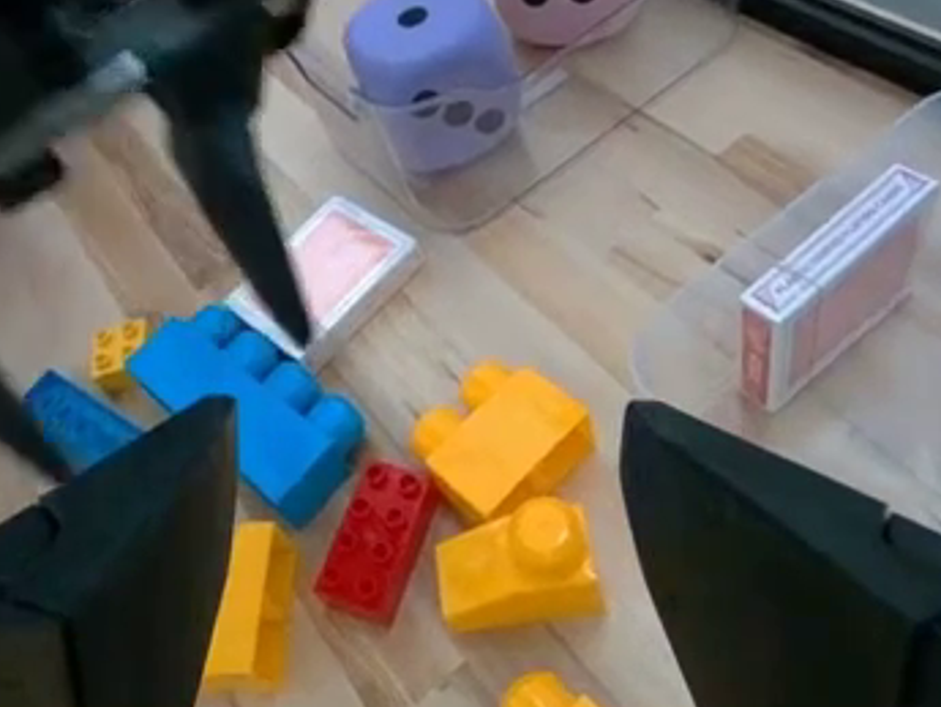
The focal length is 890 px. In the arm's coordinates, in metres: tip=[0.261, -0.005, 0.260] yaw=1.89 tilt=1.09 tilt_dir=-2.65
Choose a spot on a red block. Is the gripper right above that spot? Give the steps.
Red block: pixel (377, 536)
Going straight down, the gripper lands: below the image
Error right in the image ≈ -0.079 m
Error up in the image ≈ 0.105 m
Image right, in the arm's axes = (cos(yaw), sin(yaw)) = (cos(1.89), sin(1.89)) = (-0.314, 0.949)
Image up, in the arm's axes = (-sin(yaw), cos(yaw)) = (-0.949, -0.314)
Move = error right × image right + error up × image up = -0.079 × (-0.314, 0.949) + 0.105 × (-0.949, -0.314) = (-0.075, -0.108) m
Goal = tip + move = (0.261, -0.005) + (-0.075, -0.108) = (0.186, -0.113) m
Length of the move = √((-0.075)² + (-0.108)²) = 0.131 m
Lined up (within 0.02 m)? 0.131 ≥ 0.02, so no
